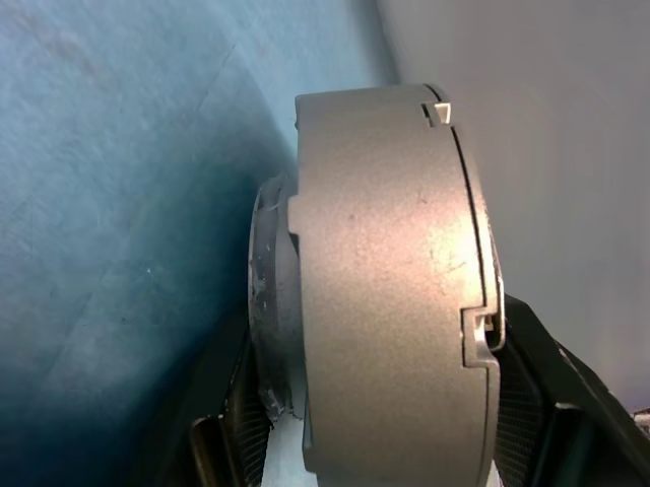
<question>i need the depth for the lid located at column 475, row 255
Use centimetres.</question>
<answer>Approximately 6.4 centimetres</answer>
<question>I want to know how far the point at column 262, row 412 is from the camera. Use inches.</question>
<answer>Approximately 3.3 inches</answer>
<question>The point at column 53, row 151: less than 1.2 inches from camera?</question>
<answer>No</answer>
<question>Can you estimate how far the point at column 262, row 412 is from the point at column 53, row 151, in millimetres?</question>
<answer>Approximately 62 millimetres</answer>
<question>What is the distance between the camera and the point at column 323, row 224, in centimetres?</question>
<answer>Approximately 6.6 centimetres</answer>
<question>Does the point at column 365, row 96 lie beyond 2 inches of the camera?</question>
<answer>Yes</answer>
